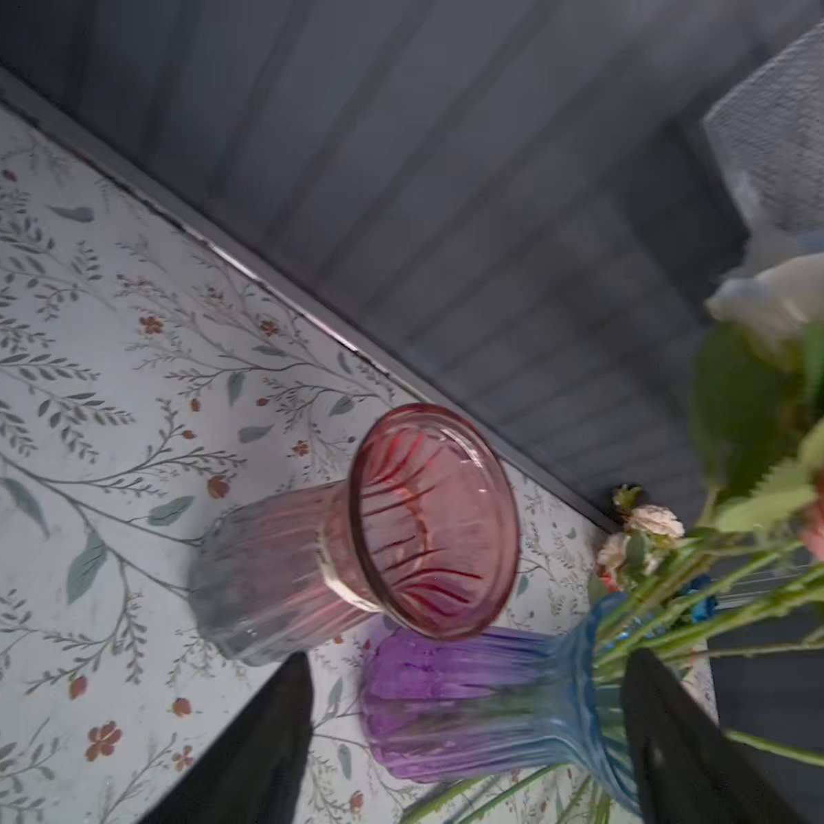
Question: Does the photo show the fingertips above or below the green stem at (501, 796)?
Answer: above

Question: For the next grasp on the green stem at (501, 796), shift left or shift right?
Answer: right

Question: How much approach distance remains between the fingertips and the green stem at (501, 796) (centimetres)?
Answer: 15.9 centimetres

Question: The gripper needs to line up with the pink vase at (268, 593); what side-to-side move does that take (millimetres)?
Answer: left 105 millimetres

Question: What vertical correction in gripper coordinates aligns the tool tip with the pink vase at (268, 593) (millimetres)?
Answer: down 105 millimetres

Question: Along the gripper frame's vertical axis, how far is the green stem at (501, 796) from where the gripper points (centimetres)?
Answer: down 37.4 centimetres

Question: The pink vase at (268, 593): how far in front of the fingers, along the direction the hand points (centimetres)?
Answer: 12.2 centimetres

